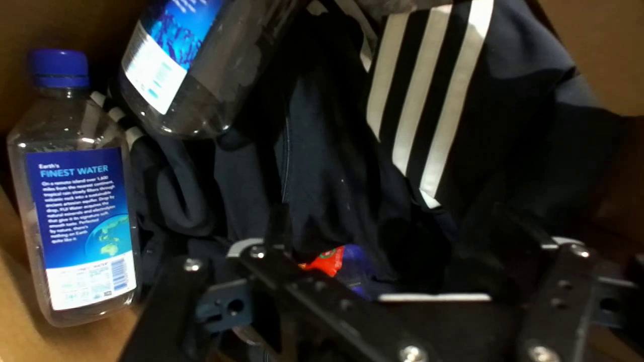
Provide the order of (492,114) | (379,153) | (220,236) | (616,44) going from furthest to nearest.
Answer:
(220,236), (379,153), (492,114), (616,44)

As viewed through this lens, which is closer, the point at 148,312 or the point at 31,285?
the point at 148,312

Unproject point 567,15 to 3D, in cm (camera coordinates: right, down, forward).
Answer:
(10.4, -7.2, 15.9)

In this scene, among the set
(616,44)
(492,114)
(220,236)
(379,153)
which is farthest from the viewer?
(220,236)

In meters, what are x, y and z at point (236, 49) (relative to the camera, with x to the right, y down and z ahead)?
(-0.047, -0.071, 0.197)

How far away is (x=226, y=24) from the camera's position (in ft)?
0.606

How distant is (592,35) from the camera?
0.514 feet

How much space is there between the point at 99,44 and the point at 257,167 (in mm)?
141

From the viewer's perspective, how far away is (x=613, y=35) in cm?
15.3

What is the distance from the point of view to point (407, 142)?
0.198 m

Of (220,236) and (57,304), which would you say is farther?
(220,236)

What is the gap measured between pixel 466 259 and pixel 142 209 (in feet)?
0.769

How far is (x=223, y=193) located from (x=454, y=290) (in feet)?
0.560

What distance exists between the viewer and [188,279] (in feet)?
0.330

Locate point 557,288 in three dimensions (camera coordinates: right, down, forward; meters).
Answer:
(0.058, 0.027, 0.092)

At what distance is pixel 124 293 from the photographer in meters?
0.257

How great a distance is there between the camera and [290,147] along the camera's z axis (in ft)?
0.886

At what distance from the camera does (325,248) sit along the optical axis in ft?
1.002

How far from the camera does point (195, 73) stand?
196mm

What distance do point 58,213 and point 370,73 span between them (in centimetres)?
20.1

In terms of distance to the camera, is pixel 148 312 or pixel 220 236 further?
pixel 220 236

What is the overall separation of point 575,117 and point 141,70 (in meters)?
0.223

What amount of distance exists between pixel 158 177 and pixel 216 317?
181mm
